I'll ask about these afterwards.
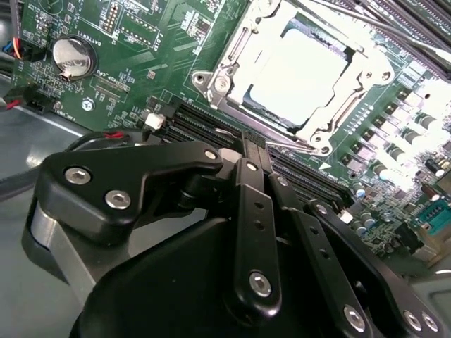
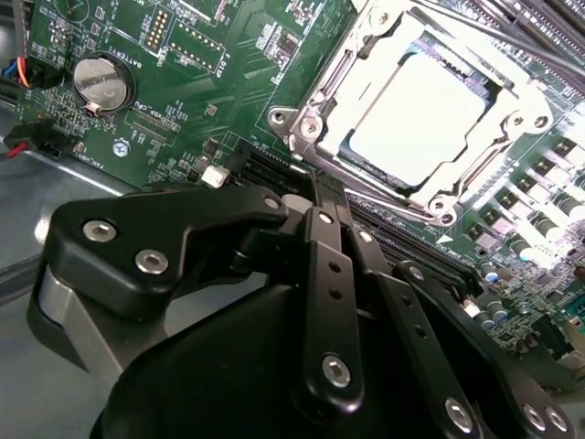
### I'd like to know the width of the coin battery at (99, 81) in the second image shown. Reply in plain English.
Probably around 23 mm.

